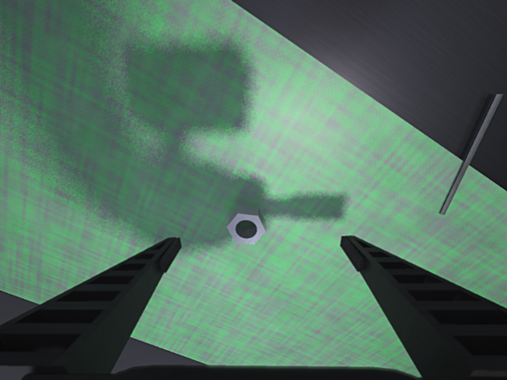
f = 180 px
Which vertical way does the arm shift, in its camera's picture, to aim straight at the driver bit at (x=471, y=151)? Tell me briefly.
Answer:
The answer is up.
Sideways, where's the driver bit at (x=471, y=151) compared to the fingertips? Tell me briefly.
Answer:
Should be 13.9 cm right.
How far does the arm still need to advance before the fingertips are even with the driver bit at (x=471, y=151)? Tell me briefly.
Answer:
About 3.7 cm along the axis.
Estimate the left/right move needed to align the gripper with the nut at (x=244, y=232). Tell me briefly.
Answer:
I'd say 1.2 cm left.
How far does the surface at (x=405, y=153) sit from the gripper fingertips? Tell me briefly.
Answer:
The fingertips are 11.6 cm from the surface at (x=405, y=153).
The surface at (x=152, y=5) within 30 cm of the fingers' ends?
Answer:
Yes
